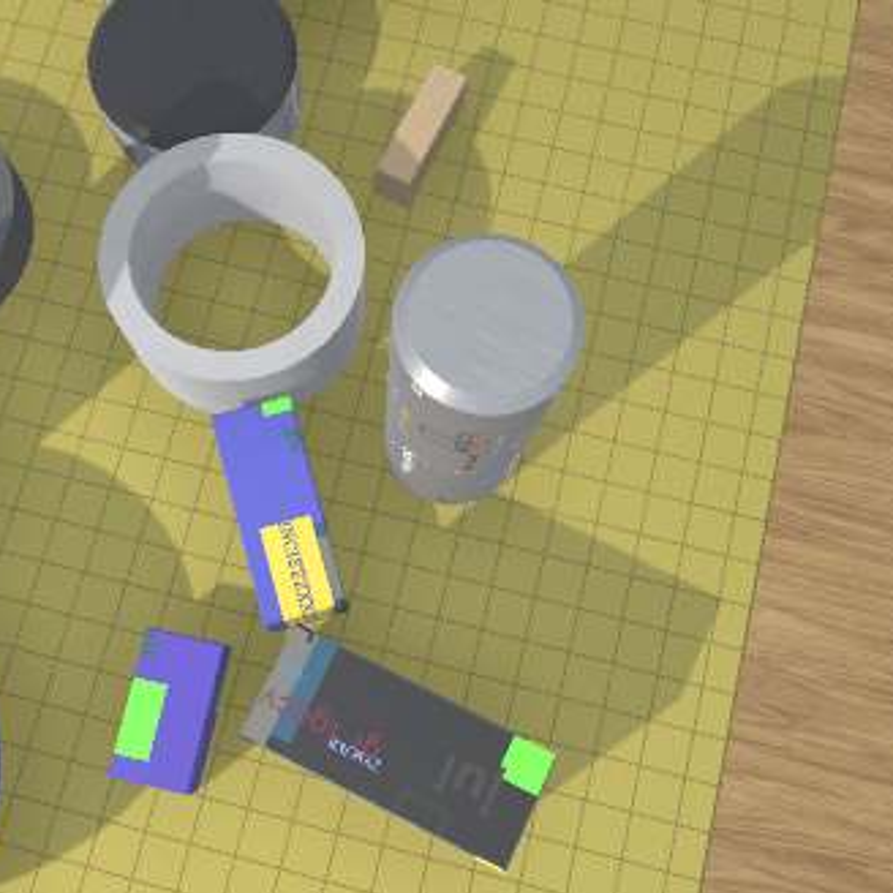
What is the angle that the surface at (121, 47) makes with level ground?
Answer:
Approx. 0 deg.
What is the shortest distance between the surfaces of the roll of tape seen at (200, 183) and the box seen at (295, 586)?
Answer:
Approx. 0.5 cm.
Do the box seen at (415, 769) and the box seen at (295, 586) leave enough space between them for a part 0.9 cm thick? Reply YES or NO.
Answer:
NO.
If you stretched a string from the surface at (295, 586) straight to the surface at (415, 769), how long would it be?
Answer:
Approx. 7.9 cm.
